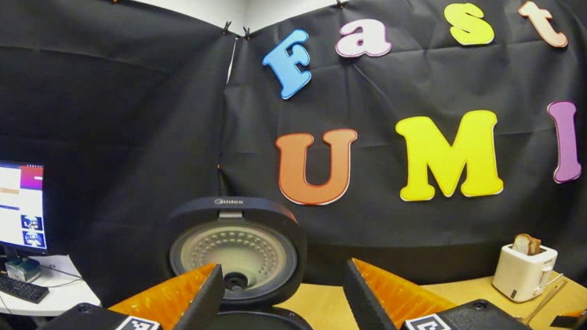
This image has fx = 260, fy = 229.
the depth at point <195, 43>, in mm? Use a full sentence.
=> The camera is separated from point <195, 43> by 957 mm.
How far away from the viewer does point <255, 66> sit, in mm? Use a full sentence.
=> The z-distance from the camera to point <255, 66> is 1035 mm.
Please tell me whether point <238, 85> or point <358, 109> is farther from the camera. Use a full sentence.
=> Of the pair point <238, 85> and point <358, 109>, the one farther out is point <238, 85>.
